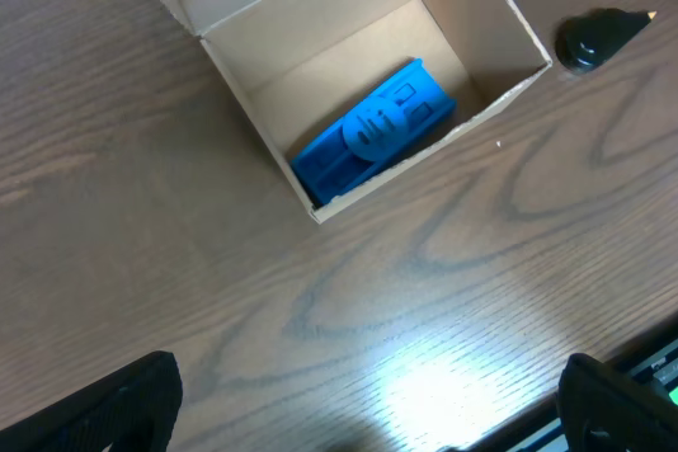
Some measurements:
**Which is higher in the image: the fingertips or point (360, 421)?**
the fingertips

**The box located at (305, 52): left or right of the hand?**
left

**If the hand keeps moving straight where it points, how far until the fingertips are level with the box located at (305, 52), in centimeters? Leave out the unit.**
32.2

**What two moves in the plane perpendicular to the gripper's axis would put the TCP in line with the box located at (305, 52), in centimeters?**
left: 5.3, up: 5.3

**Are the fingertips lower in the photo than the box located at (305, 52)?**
yes

